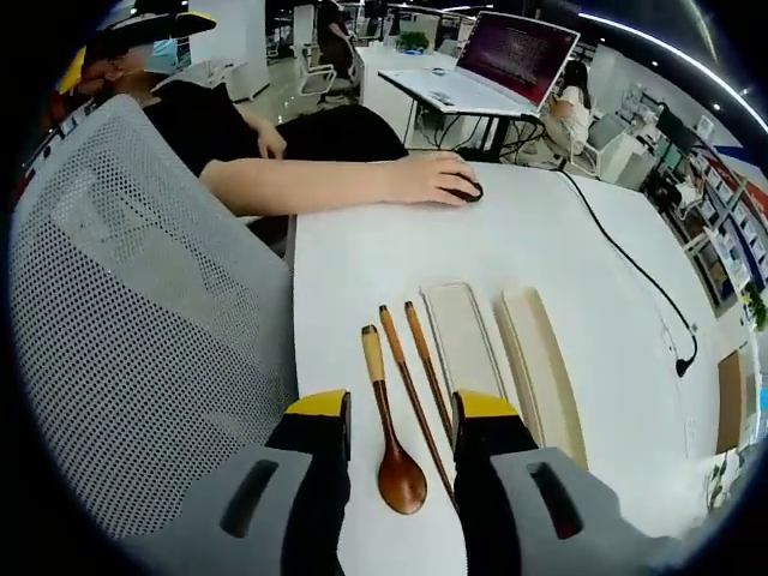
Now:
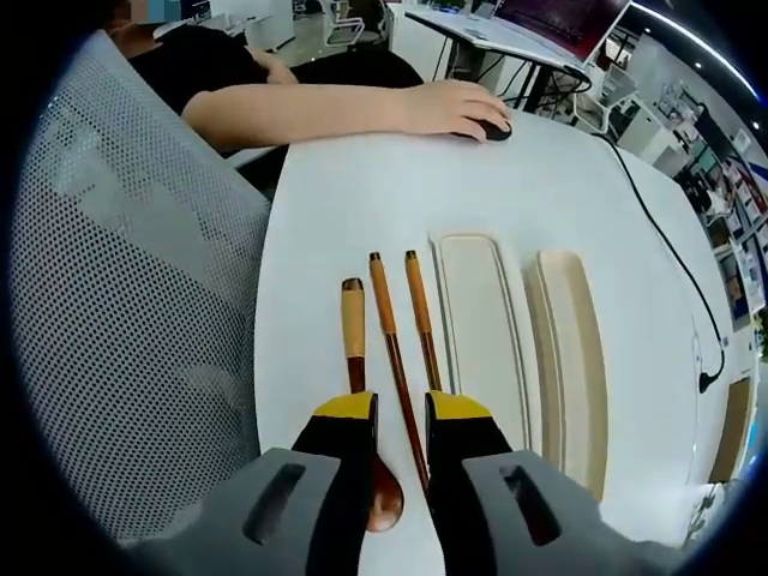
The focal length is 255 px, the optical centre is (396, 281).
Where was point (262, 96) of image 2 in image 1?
[267, 171]
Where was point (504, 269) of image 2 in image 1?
[478, 308]
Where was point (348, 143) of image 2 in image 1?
[346, 214]
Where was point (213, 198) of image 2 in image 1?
[249, 267]
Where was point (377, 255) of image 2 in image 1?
[384, 306]
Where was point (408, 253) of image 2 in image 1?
[406, 304]
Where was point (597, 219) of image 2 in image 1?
[554, 252]
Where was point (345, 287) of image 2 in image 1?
[363, 332]
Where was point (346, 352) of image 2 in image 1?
[371, 378]
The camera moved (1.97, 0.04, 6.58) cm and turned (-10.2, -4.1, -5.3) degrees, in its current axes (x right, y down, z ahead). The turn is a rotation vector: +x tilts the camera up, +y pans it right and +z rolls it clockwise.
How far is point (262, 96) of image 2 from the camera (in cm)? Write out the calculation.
Same point in image 1: (267, 171)
Lens distortion: too large to triangulate
Depth ~ 19.6 cm
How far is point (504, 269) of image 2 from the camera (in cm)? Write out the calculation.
Same point in image 1: (478, 308)
Lens distortion: small
Corrected for the turn = (478, 308) rotated by (10.2, 4.1, 5.3) degrees = (497, 271)
Disparity in x = 497 - 504 = -7 px, too small to triangulate
Depth ~ 19.4 cm
